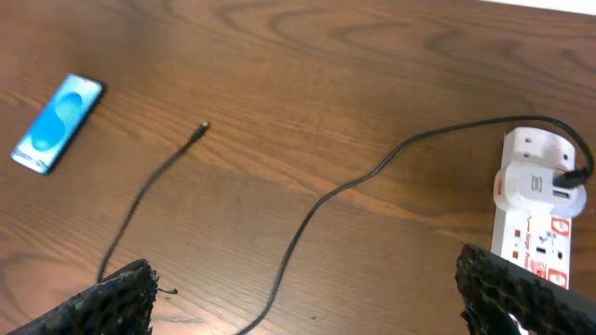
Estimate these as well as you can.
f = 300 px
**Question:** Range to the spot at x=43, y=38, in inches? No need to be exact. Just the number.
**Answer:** 21

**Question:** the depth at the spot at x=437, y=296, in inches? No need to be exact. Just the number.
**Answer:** 13

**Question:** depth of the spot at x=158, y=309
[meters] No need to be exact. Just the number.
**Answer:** 0.35

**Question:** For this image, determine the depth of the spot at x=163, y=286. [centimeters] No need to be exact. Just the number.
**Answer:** 36

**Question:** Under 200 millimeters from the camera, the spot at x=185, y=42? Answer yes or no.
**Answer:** No.

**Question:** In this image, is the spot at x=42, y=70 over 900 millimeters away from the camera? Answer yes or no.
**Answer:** No.

